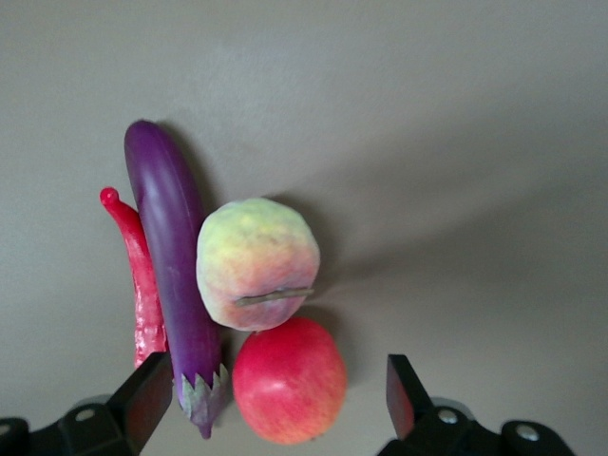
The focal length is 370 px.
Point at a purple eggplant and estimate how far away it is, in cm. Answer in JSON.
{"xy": [167, 199], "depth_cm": 23.0}
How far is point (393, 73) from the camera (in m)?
0.23
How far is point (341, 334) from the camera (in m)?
0.28
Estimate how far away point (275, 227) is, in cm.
20.4
